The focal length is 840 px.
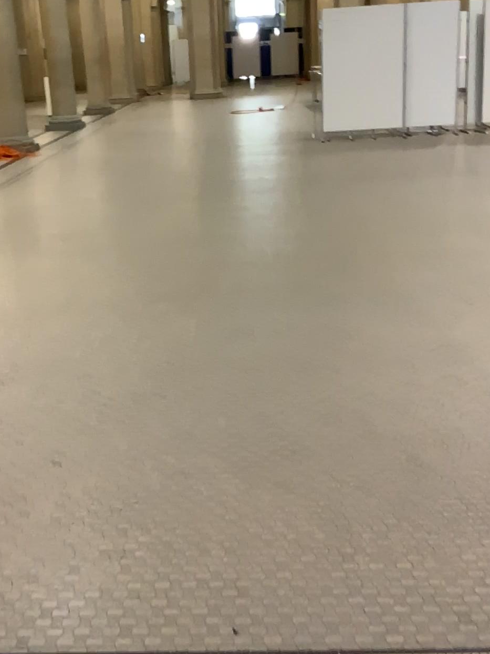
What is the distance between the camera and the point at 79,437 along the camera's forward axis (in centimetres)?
347

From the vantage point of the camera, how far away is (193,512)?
2892 millimetres

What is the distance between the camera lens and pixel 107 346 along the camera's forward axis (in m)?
4.46

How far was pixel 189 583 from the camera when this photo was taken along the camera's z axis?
2522 mm

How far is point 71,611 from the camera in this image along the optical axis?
7.91 feet

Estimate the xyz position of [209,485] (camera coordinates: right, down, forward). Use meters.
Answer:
(-0.13, 0.56, 3.07)

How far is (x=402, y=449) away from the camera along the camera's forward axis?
328cm

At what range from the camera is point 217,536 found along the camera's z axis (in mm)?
2755

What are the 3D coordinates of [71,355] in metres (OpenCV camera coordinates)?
(-0.91, 0.15, 4.38)

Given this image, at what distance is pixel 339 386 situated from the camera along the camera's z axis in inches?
152

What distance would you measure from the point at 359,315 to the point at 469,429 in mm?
1435

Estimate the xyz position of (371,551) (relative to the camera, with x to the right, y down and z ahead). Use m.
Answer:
(0.38, 0.68, 2.65)

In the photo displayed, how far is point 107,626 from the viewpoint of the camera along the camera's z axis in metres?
2.34
